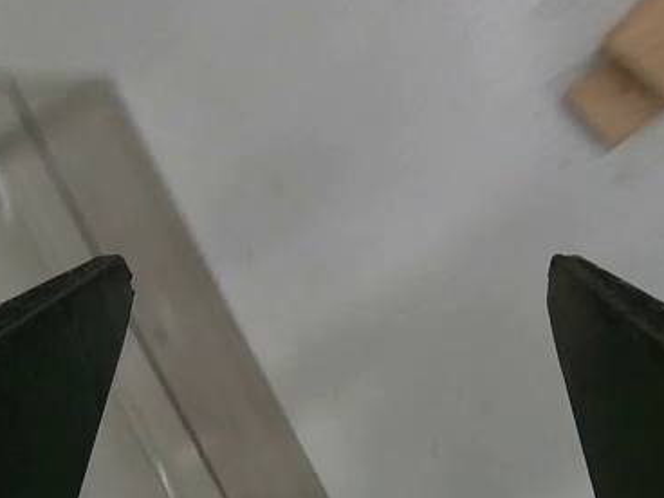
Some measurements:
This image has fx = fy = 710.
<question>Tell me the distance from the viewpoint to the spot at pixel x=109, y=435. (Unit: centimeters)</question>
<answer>32.9 cm</answer>
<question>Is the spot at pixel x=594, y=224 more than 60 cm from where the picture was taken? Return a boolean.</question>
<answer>False</answer>
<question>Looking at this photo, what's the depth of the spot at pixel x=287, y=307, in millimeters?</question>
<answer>293 mm</answer>
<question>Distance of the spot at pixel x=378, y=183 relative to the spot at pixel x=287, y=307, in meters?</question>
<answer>0.065 m</answer>
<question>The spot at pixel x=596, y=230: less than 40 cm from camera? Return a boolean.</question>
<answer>True</answer>
